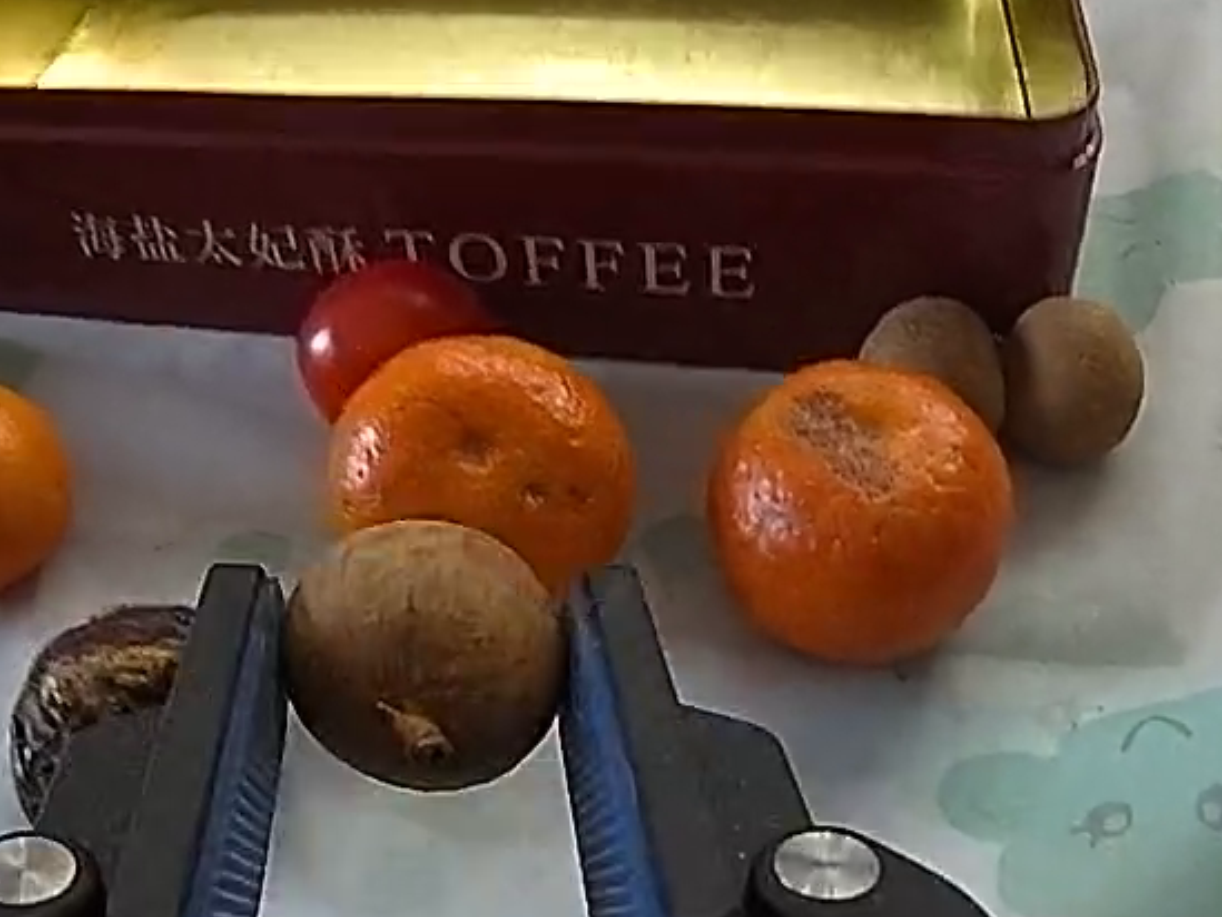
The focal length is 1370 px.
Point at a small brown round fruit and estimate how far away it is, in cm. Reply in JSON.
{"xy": [430, 686], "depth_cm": 10.9}
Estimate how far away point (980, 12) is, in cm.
30.8
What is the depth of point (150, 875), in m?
0.07
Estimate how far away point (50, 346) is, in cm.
25.8
